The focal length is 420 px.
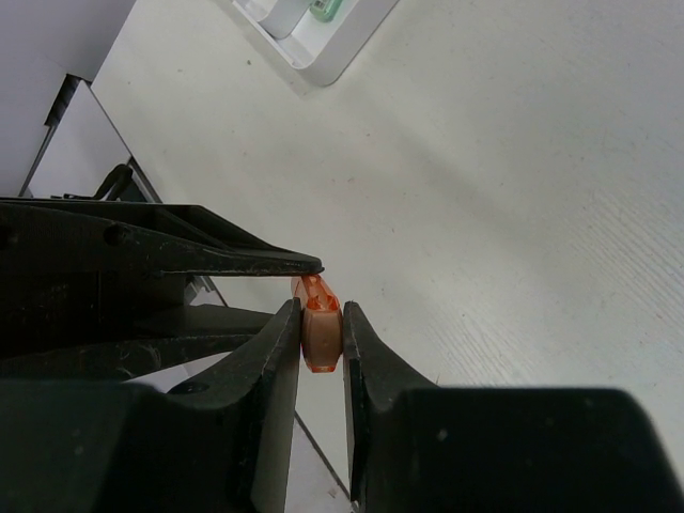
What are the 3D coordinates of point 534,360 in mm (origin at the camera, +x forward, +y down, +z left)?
(320, 75, -148)

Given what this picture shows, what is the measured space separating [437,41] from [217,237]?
0.284 meters

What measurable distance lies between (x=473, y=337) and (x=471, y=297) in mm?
32

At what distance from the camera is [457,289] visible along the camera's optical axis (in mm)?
350

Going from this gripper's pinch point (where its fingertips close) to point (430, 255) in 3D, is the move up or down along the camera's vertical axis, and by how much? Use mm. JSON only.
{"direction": "up", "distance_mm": 23}

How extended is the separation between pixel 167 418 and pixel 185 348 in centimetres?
13.8

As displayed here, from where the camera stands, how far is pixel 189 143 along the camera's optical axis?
1.706 feet

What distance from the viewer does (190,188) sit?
517mm

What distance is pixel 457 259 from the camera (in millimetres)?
351

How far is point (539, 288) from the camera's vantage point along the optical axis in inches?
12.56

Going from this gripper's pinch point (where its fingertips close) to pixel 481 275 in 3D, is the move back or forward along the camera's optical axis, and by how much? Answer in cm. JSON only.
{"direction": "forward", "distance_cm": 19.2}

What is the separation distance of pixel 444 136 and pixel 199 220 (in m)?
0.238

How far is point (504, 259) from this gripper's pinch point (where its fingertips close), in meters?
0.229

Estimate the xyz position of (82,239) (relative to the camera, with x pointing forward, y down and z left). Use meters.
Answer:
(0.143, -0.008, 0.090)

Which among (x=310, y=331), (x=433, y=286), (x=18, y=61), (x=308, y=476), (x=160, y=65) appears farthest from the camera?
(x=18, y=61)

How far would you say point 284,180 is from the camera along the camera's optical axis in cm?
44.4

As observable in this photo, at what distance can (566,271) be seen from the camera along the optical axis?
0.310m

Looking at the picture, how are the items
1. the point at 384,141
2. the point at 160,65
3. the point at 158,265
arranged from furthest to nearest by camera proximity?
the point at 160,65 > the point at 384,141 > the point at 158,265

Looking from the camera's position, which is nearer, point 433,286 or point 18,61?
point 433,286

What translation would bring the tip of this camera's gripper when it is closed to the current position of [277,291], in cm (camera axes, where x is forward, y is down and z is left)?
(29.5, 1.3, 6.3)

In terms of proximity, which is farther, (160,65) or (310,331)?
(160,65)

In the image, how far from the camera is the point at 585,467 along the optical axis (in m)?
0.030

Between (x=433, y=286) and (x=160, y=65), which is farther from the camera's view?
(x=160, y=65)

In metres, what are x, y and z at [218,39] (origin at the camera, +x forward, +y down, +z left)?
(0.500, -0.270, 0.149)

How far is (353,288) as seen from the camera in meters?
0.400

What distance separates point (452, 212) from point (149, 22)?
50.6 cm

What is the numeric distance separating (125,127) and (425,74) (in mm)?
439
